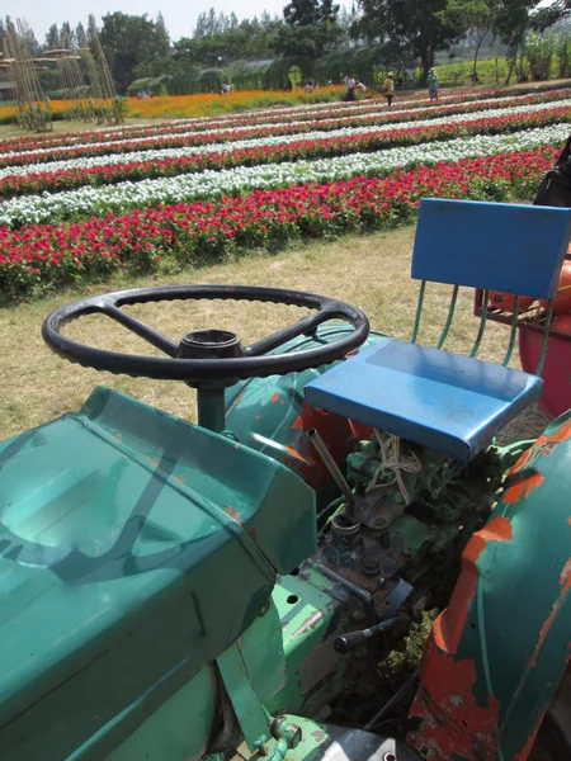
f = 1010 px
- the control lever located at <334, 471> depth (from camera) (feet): 5.6
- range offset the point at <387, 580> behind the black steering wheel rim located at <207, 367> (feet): 0.8
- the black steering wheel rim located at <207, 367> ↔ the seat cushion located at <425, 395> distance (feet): 1.3
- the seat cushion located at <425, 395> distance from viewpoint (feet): 5.4
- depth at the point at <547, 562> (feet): 4.7
